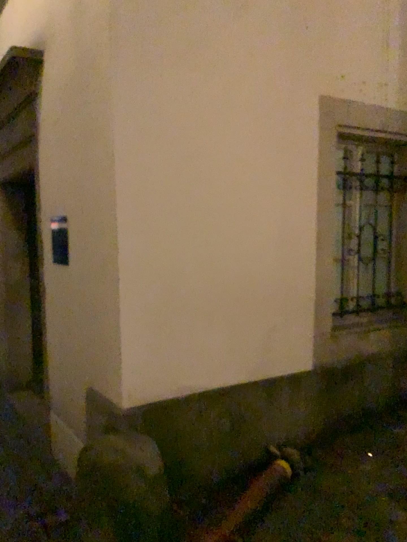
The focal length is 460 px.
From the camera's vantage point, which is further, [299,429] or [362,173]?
[362,173]

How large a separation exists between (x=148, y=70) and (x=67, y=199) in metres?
0.89

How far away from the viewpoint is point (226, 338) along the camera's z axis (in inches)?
92.9

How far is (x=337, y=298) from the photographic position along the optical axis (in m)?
3.06

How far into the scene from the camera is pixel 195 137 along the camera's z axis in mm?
2168

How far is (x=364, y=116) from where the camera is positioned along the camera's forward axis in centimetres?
273

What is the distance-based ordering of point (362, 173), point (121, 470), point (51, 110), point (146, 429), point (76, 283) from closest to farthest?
1. point (121, 470)
2. point (146, 429)
3. point (76, 283)
4. point (51, 110)
5. point (362, 173)

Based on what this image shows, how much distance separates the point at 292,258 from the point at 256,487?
1.17 m

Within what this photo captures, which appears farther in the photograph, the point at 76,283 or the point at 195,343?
the point at 76,283

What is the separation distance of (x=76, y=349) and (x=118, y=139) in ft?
4.05

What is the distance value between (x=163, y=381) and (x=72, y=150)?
131cm

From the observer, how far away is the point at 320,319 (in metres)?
2.71

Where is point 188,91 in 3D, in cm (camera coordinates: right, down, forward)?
(-7, -81, 213)

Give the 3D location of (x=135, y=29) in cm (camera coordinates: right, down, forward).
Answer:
(-29, -103, 199)

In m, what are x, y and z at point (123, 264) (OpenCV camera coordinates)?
(-0.36, 0.00, 2.04)

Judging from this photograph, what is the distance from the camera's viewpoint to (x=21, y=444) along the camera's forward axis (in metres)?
3.19

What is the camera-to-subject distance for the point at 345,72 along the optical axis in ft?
8.56

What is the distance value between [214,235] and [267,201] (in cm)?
37

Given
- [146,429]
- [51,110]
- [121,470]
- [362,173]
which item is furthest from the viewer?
[362,173]

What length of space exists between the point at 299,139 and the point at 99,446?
6.01ft

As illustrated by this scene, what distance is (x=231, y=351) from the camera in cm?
238

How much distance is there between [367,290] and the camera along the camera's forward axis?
3189 mm

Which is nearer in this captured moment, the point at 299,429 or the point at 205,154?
the point at 205,154
